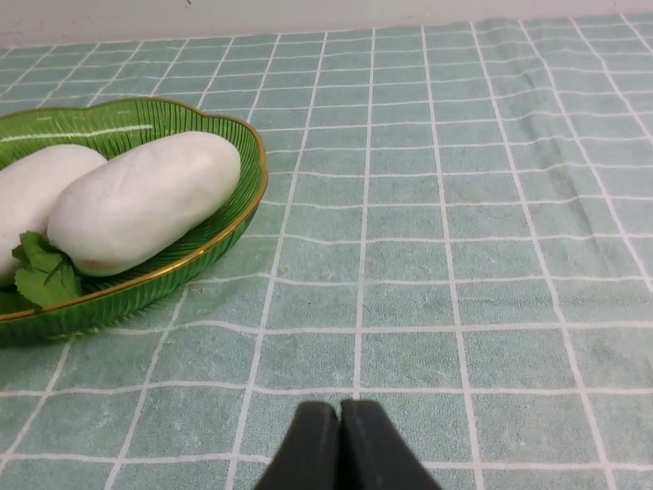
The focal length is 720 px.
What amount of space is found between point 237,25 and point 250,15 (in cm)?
1.7

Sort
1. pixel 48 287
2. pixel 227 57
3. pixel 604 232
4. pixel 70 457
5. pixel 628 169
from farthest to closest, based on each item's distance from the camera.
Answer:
pixel 227 57
pixel 628 169
pixel 604 232
pixel 48 287
pixel 70 457

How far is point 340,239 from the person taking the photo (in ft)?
1.373

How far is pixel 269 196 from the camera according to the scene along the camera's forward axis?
463 millimetres

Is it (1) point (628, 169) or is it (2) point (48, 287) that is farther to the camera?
(1) point (628, 169)

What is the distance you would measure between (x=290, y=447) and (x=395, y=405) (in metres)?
0.217

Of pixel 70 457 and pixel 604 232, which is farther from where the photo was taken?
pixel 604 232

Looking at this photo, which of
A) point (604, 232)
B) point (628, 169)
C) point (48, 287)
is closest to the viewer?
point (48, 287)

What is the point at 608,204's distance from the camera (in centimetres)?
43.2

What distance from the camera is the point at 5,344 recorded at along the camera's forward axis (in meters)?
0.357

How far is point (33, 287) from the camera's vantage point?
336mm

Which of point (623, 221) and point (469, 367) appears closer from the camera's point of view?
point (469, 367)

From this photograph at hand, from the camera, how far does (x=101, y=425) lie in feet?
1.007

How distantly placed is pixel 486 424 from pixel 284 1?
55.7 cm

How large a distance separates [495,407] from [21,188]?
265 millimetres

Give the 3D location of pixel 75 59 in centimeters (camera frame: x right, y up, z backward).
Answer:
(-25.3, 18.7, -73.2)

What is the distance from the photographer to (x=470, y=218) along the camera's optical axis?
0.428 m

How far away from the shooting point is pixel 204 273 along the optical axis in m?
0.392

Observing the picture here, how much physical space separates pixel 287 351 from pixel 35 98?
43.4 cm

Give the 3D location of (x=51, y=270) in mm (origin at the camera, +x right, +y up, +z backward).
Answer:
(-133, -13, -348)

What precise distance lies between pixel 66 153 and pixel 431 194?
219 mm

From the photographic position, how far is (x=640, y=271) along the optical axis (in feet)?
1.225

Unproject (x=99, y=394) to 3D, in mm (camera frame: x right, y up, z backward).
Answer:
(-102, -68, -323)
